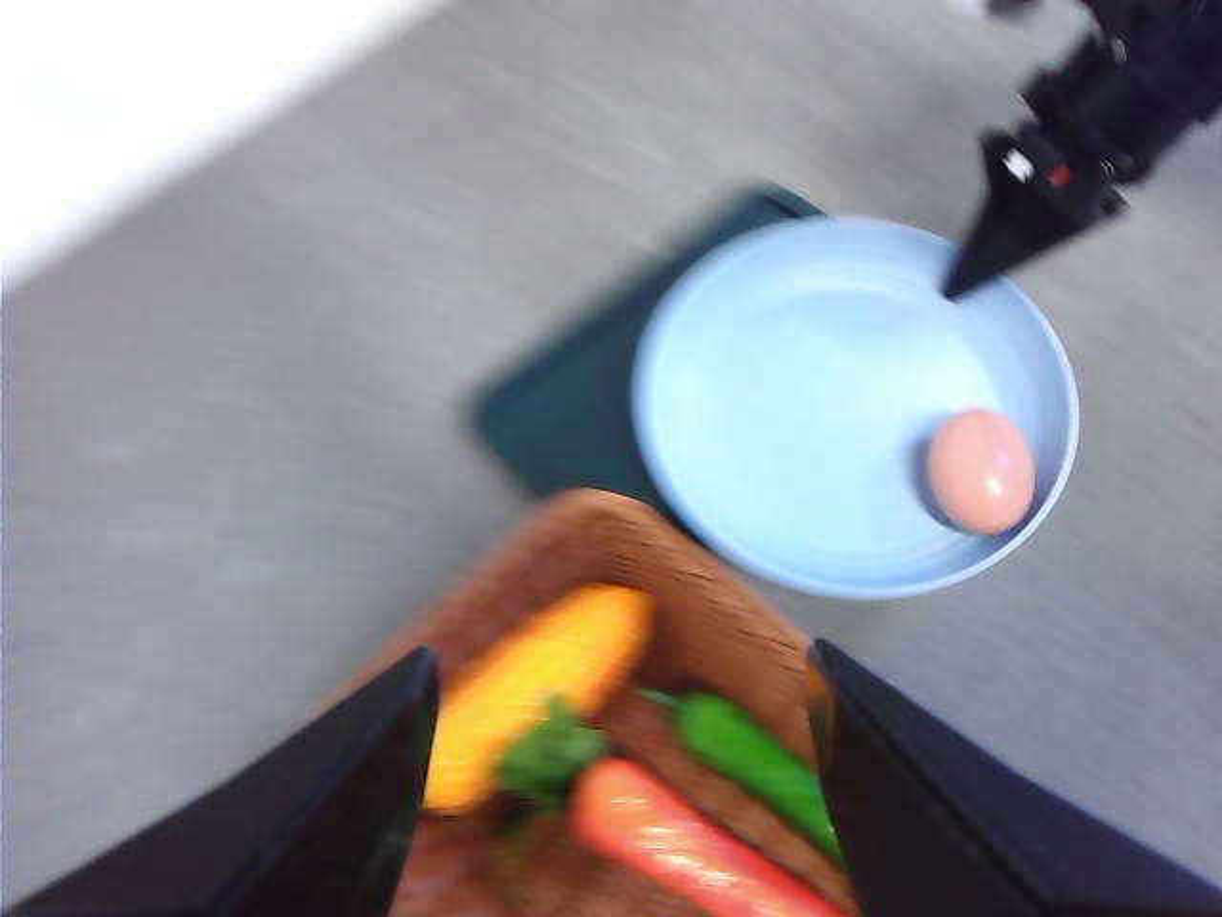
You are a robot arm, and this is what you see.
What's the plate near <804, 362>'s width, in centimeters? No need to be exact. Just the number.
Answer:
22
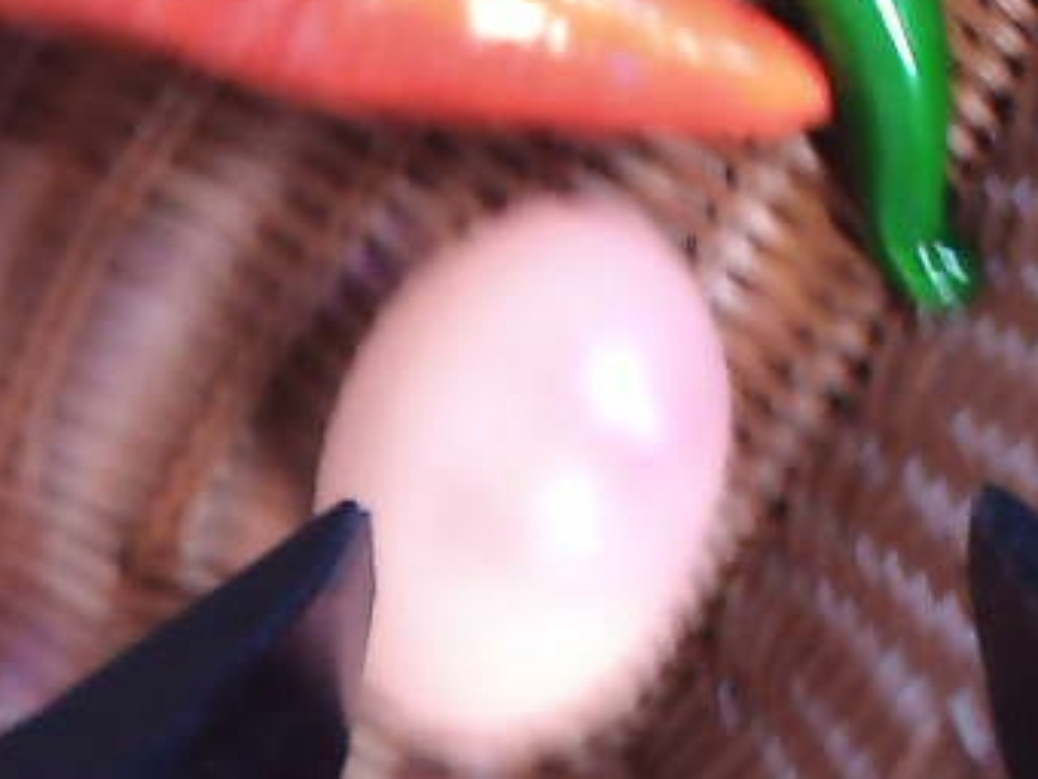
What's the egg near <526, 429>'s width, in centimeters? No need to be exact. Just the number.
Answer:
4
